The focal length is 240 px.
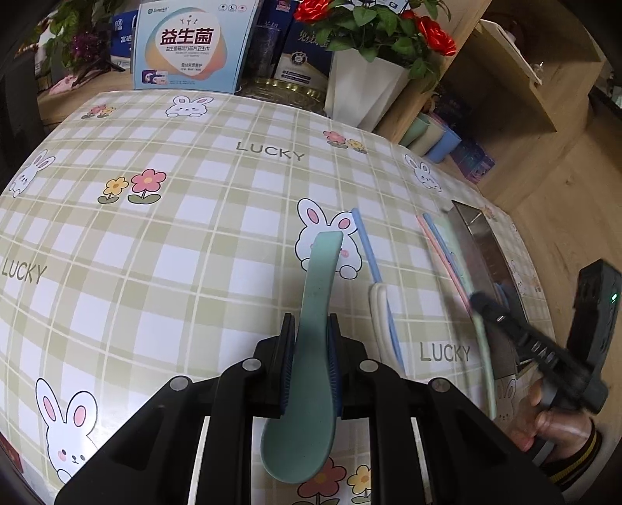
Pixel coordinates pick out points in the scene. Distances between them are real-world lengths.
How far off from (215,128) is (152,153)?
0.328 feet

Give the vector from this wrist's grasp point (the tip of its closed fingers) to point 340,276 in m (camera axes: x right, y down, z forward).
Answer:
(0.030, -0.018, 0.094)

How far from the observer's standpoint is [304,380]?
96 mm

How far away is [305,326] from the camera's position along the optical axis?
121 millimetres

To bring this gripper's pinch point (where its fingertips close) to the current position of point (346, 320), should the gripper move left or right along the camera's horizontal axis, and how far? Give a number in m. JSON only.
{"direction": "right", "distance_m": 0.033}

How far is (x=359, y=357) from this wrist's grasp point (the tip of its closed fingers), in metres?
0.050

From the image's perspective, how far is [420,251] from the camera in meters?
0.287

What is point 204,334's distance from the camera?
0.515ft

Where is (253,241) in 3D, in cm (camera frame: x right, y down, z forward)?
(-5.0, -1.5, 21.2)

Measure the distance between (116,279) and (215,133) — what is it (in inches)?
9.17

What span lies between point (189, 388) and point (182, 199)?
19.9cm

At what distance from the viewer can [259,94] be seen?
0.439 m

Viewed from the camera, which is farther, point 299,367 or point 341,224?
point 341,224

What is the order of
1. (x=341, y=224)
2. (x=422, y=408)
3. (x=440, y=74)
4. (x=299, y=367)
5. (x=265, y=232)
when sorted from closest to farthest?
(x=422, y=408) → (x=299, y=367) → (x=265, y=232) → (x=341, y=224) → (x=440, y=74)

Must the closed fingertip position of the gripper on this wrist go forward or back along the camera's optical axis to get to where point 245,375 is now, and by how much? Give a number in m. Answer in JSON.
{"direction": "back", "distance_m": 0.060}

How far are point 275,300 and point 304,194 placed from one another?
133 millimetres

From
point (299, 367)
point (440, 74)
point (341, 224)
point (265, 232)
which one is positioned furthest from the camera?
point (440, 74)

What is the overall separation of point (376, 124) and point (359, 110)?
0.066m

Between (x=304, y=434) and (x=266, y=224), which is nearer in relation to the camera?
(x=304, y=434)

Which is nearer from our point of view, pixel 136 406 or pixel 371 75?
pixel 136 406

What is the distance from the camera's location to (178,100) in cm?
30.7

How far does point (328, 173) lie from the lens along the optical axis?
0.306m

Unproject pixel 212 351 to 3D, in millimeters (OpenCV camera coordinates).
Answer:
(-69, 67, 153)

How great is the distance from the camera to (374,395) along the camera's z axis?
63mm

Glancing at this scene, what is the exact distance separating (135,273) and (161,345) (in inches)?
2.55

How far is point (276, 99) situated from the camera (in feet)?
1.467

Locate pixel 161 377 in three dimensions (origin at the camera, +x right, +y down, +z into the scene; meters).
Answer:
(-0.103, 0.082, 0.128)
